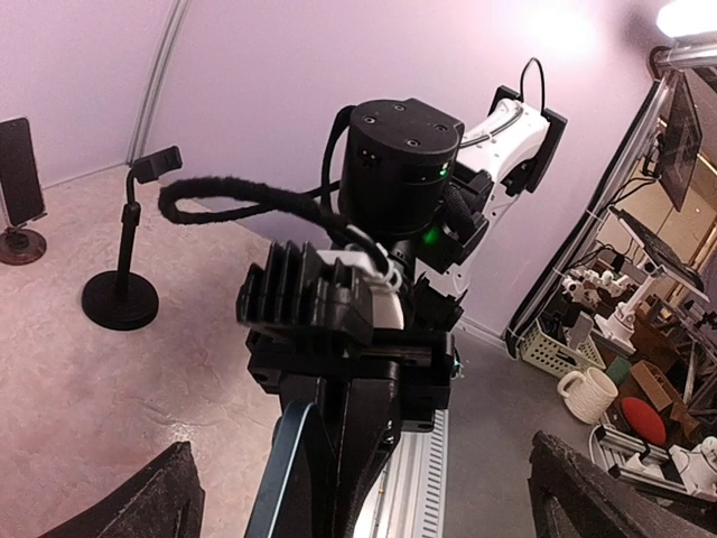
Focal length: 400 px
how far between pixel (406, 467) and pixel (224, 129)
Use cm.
76.3cm
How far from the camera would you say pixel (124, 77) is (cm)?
69.2cm
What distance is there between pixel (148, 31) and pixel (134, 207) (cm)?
55.8cm
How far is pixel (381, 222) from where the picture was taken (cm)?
20.9cm
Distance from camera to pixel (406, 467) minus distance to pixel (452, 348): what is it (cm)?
27.9cm
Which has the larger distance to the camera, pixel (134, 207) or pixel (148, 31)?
pixel (148, 31)
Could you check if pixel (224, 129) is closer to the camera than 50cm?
no
